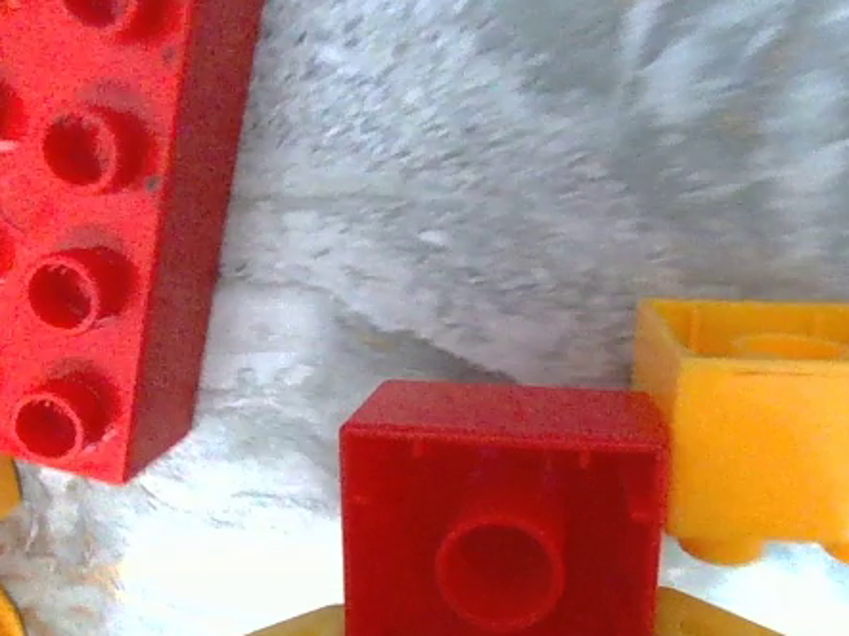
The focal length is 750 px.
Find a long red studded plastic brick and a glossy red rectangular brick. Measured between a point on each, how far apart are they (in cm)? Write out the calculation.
Long red studded plastic brick: at (71, 89), depth ≈ 8.0 cm
Glossy red rectangular brick: at (503, 504), depth ≈ 6.7 cm
Offset across the image ≈ 6.3 cm
Depth offset = 8.0 - 6.7 = 1.3 cm
Straight-line distance = √(offset across the image² + depth offset²) = √(6.3² + 1.3²) = 6.4 cm
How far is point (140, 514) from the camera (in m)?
0.114
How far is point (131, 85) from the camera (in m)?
0.080
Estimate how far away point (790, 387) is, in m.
0.071
